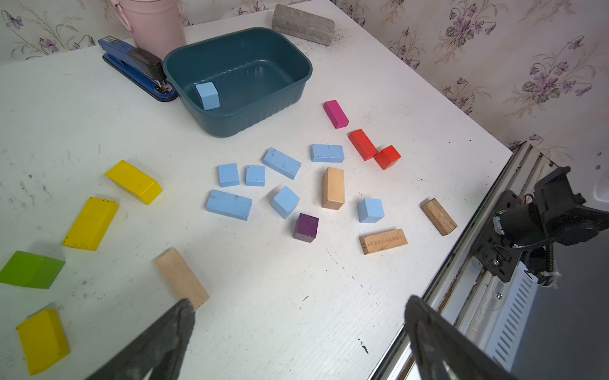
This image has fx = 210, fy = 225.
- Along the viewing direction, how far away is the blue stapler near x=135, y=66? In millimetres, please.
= 360
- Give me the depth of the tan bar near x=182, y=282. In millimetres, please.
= 260
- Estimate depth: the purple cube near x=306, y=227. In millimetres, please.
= 309
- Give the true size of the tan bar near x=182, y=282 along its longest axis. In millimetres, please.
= 79
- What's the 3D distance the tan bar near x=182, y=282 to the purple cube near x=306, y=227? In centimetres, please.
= 16.9
